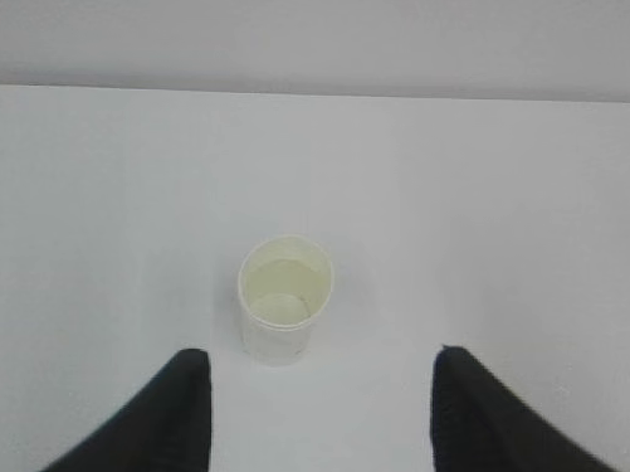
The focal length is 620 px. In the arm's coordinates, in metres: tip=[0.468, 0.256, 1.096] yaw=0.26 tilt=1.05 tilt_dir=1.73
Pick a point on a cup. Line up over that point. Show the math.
Cup: pixel (283, 301)
Spot straight below the gripper: below the picture
Error right in the picture ≈ 0.028 m
Error up in the picture ≈ 0.216 m
Picture right, in the arm's axes = (cos(yaw), sin(yaw)) = (cos(0.26), sin(0.26)) = (0.966, 0.257)
Picture up, in the arm's axes = (-sin(yaw), cos(yaw)) = (-0.257, 0.966)
Move = error right × picture right + error up × picture up = 0.028 × (0.966, 0.257) + 0.216 × (-0.257, 0.966) = (-0.028, 0.216) m
New position = tip + move = (0.468, 0.256) + (-0.028, 0.216) = (0.440, 0.472) m
Length of the move = √((-0.028)² + 0.216²) = 0.218 m
Lined up already (within 0.02 m)? 0.218 ≥ 0.02, so no
